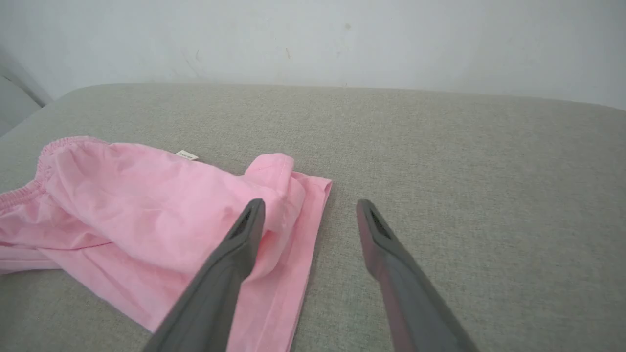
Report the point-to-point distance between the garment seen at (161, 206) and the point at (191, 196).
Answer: 25 mm
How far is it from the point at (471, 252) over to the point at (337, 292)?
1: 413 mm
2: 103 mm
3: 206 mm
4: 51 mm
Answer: 2
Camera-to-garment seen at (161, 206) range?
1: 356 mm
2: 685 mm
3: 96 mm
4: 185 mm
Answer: 4
